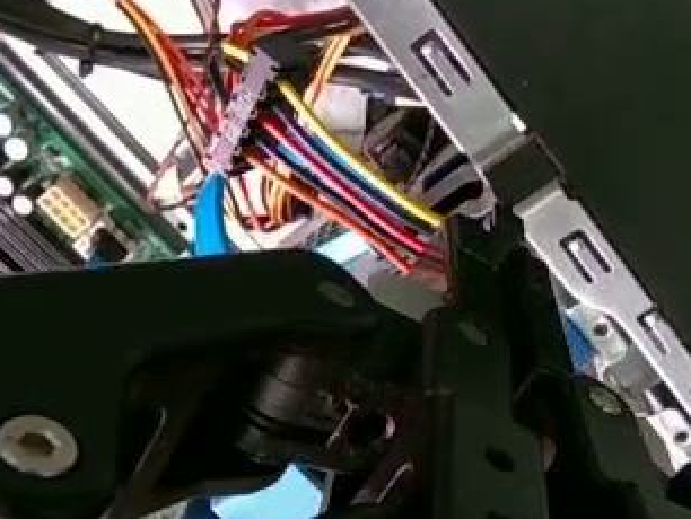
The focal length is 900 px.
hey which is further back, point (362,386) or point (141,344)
Point (362,386) is deeper.
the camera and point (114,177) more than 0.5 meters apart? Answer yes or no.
No.
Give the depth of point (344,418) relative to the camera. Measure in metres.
0.113 meters, roughly.
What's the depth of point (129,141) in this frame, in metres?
Looks like 0.344 meters.
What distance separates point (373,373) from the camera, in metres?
0.113 meters from the camera.
